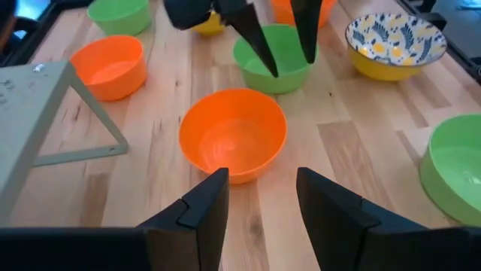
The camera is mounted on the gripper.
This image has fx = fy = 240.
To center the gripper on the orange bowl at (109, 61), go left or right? Left
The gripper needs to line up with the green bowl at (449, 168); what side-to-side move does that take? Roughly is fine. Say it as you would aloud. Twenty-one centimetres to the right
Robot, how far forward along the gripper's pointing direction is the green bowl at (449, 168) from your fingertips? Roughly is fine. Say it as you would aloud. Fourteen centimetres
